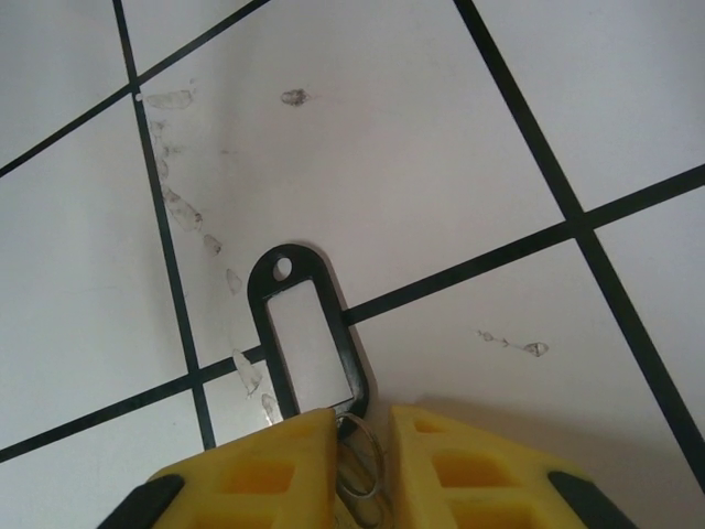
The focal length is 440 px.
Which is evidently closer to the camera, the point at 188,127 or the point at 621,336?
the point at 621,336

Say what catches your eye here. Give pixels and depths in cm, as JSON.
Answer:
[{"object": "keys", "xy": [303, 331], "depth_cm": 10.6}]

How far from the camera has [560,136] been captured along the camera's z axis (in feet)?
0.305

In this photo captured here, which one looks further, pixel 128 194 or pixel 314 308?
pixel 128 194

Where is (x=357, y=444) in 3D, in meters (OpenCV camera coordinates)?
(0.001, 0.039, 0.097)

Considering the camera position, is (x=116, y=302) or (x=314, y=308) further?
(x=116, y=302)

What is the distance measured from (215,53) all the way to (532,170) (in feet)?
0.330

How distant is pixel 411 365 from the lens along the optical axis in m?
0.096

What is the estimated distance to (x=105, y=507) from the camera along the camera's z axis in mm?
119

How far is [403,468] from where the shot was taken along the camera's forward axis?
0.222ft

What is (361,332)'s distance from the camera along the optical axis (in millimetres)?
102

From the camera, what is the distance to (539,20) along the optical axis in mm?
99

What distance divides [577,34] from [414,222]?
54 mm

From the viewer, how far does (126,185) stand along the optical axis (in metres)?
0.137

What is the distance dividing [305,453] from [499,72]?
91 millimetres

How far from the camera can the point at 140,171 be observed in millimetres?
136

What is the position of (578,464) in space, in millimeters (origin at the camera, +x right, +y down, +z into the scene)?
(43, 37, 82)

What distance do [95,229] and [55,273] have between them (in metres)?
0.021
